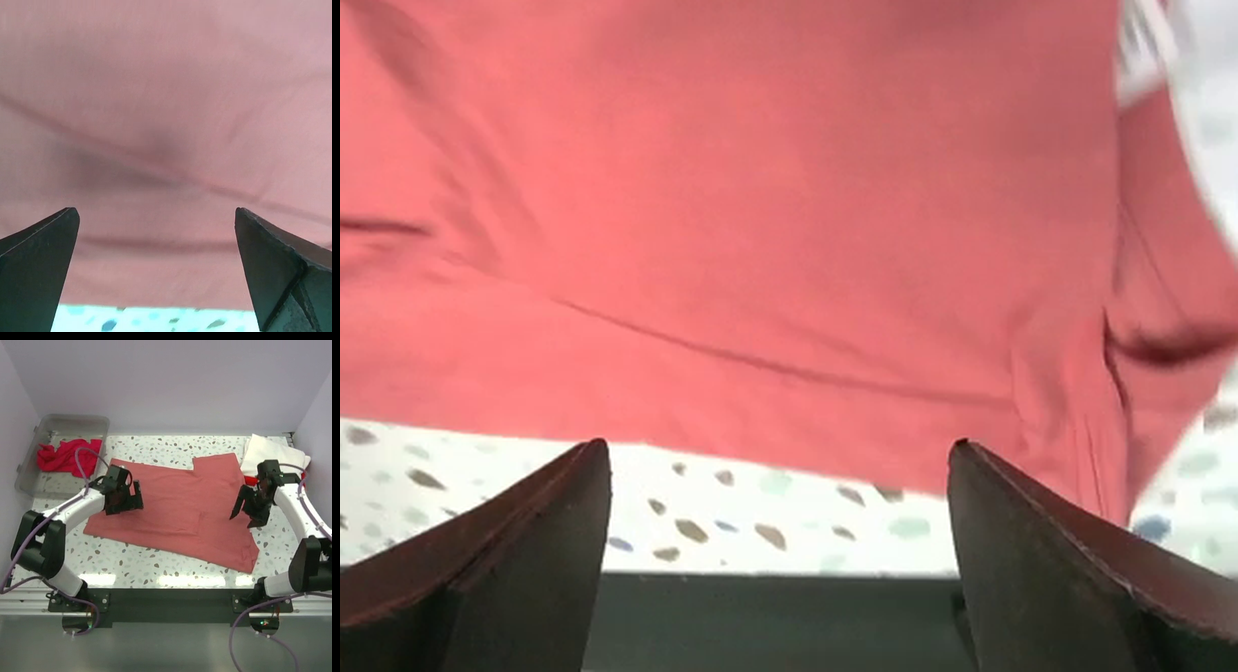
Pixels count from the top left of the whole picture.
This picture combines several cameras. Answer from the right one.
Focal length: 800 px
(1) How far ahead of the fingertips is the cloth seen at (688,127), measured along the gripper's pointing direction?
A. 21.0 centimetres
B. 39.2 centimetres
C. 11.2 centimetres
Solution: C
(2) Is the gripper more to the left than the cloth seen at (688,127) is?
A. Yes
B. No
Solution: B
